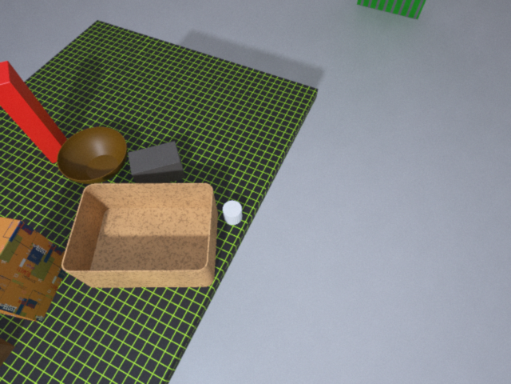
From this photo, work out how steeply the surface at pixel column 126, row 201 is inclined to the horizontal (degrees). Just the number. 90
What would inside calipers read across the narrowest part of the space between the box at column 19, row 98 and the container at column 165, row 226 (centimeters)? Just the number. 14.8
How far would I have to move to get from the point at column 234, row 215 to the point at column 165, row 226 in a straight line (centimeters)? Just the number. 12.1
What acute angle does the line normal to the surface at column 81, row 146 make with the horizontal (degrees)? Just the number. 33
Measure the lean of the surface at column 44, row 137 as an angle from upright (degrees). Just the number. 0
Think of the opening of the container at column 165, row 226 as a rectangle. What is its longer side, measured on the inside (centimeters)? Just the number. 19.5
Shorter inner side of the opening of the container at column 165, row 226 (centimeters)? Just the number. 13.6
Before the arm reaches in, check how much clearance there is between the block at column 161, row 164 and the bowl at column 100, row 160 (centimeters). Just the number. 0.6
